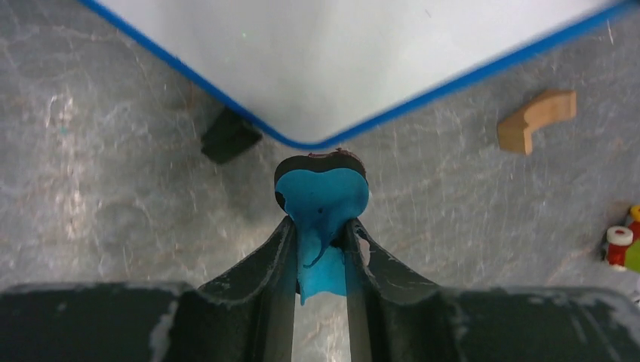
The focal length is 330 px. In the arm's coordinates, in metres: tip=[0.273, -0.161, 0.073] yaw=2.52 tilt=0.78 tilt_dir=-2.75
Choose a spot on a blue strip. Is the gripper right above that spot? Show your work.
Blue strip: at (576, 29)
Where the gripper would land: (320, 222)
Offset right in the image ≈ 0.061 m
Offset up in the image ≈ 0.077 m
Image right, in the arm's axes = (cos(yaw), sin(yaw)) = (cos(2.52), sin(2.52)) = (-0.813, 0.582)
Image up, in the arm's axes = (-sin(yaw), cos(yaw)) = (-0.582, -0.813)
Move = offset right · image right + offset up · image up = 0.061 · (-0.813, 0.582) + 0.077 · (-0.582, -0.813) = (-0.094, -0.027) m
Goal = tip + move = (0.273, -0.161) + (-0.094, -0.027) = (0.179, -0.188) m
Length of the move = √((-0.094)² + (-0.027)²) = 0.098 m
Lined up (within 0.02 m)? 0.098 ≥ 0.02, so no
